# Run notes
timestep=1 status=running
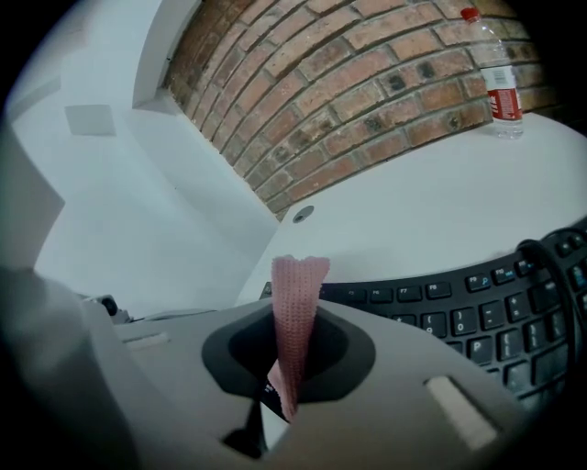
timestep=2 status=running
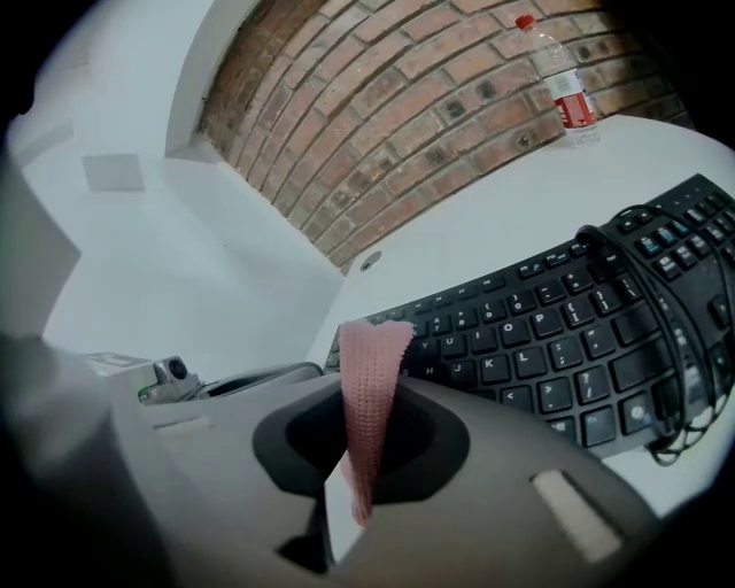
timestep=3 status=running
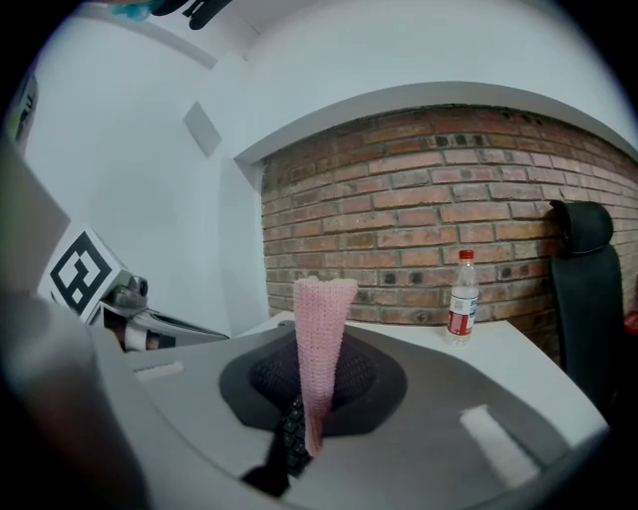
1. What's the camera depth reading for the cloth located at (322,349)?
Approximately 7.0cm
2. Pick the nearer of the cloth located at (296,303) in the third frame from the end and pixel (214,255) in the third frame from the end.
The cloth located at (296,303) in the third frame from the end
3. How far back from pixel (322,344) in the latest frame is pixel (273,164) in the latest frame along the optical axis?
Approximately 55.7cm
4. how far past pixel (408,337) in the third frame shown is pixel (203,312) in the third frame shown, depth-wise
Approximately 11.4cm
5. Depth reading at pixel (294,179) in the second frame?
Approximately 40.2cm
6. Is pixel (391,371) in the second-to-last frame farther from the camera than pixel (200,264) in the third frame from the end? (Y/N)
N
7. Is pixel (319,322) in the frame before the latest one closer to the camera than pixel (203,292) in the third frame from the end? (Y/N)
N
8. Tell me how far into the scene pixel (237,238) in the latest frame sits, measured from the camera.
Approximately 56.3cm
